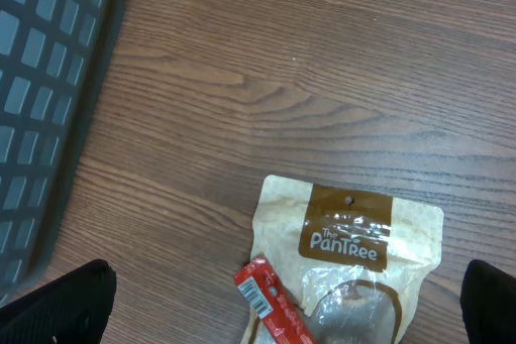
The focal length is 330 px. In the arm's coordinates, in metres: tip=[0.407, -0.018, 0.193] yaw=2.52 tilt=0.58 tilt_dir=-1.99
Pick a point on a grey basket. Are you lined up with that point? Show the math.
Grey basket: at (19, 113)
Going straight down, the gripper lands at: (309, 227)
Offset right in the image ≈ -0.208 m
Offset up in the image ≈ 0.084 m
Image right, in the arm's axes = (cos(yaw), sin(yaw)) = (cos(2.52), sin(2.52)) = (-0.813, 0.582)
Image up, in the arm's axes = (-sin(yaw), cos(yaw)) = (-0.582, -0.813)
Move = offset right · image right + offset up · image up = -0.208 · (-0.813, 0.582) + 0.084 · (-0.582, -0.813) = (0.120, -0.189) m
New position = tip + move = (0.407, -0.018) + (0.120, -0.189) = (0.527, -0.207) m
Distance to move = √(0.120² + (-0.189)²) = 0.224 m
Lined up (within 0.02 m)? 0.224 ≥ 0.02, so no
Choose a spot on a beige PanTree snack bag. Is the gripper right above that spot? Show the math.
Beige PanTree snack bag: at (347, 237)
Going straight down, the gripper lands at: (309, 227)
Offset right in the image ≈ 0.033 m
Offset up in the image ≈ -0.007 m
Image right, in the arm's axes = (cos(yaw), sin(yaw)) = (cos(2.52), sin(2.52)) = (-0.813, 0.582)
Image up, in the arm's axes = (-sin(yaw), cos(yaw)) = (-0.582, -0.813)
Move = offset right · image right + offset up · image up = 0.033 · (-0.813, 0.582) + (-0.007) · (-0.582, -0.813) = (-0.023, 0.025) m
New position = tip + move = (0.407, -0.018) + (-0.023, 0.025) = (0.384, 0.007) m
Distance to move = √((-0.023)² + 0.025²) = 0.034 m
Lined up (within 0.02 m)? 0.034 ≥ 0.02, so no
